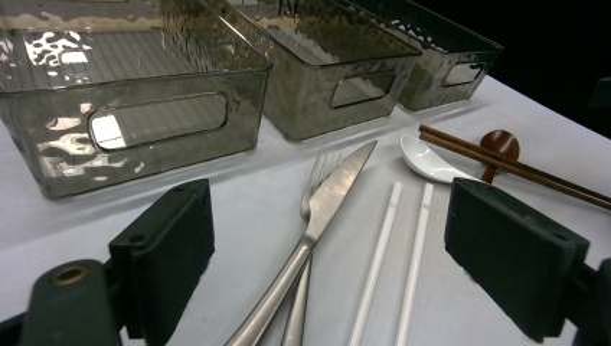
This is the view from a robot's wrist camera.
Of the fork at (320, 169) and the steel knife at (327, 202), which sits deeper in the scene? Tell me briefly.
The fork, I'd say.
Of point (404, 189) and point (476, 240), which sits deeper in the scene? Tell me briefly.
Point (404, 189), I'd say.
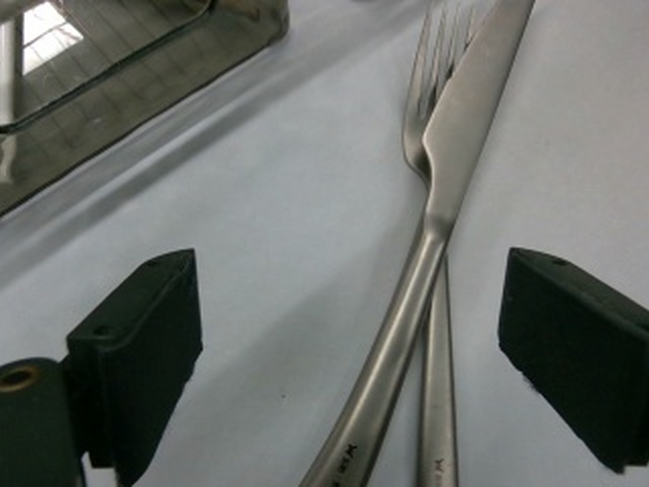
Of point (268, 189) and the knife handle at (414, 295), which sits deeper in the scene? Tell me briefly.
Point (268, 189), I'd say.
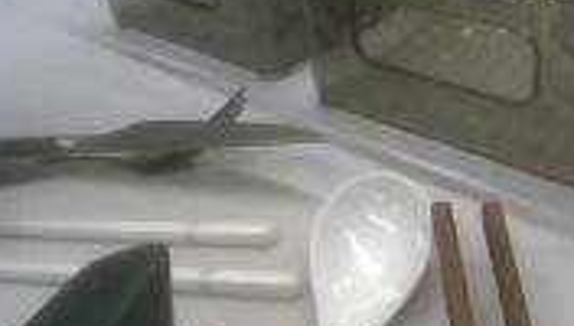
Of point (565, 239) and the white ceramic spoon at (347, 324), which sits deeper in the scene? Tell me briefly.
Point (565, 239), I'd say.
